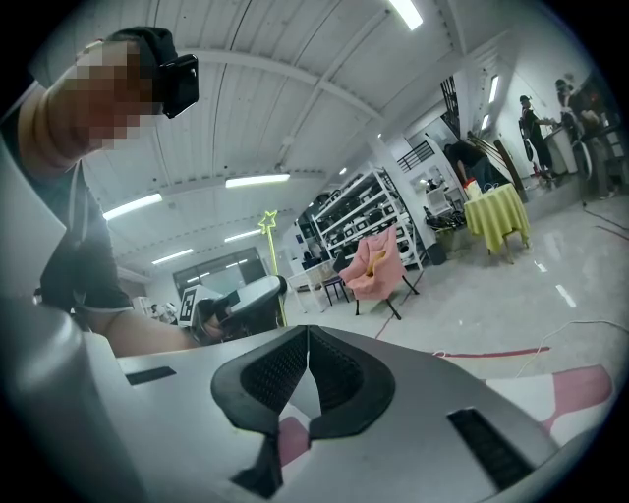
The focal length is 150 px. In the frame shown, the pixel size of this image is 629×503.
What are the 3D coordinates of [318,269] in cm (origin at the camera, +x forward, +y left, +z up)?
(269.9, -11.1, -33.1)

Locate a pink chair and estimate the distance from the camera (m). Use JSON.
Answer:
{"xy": [378, 260], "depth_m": 1.373}

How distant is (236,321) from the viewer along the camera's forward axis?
19.1 centimetres

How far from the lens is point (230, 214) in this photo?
3.599 meters

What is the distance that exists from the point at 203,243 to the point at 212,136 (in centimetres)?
357.8

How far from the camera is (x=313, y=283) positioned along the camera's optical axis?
2.479m

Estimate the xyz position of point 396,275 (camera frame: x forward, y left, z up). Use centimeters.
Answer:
(144.3, -88.8, -25.4)

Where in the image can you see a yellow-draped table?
(497, 218)

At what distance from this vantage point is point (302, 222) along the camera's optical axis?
544.3 centimetres

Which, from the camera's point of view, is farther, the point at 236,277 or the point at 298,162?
the point at 236,277

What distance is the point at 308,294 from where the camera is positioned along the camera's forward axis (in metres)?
4.333

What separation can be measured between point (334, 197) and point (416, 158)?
6.579 m

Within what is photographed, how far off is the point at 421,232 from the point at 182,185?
4.156 meters

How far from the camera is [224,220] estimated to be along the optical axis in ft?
12.217

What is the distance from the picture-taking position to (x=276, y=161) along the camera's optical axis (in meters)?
2.582

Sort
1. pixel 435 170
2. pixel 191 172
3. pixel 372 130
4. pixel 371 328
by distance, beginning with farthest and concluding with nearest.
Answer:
1. pixel 435 170
2. pixel 372 130
3. pixel 191 172
4. pixel 371 328

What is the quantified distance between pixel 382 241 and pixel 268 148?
7.682 feet

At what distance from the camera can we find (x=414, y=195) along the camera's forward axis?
91.51 inches

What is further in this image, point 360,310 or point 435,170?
point 435,170
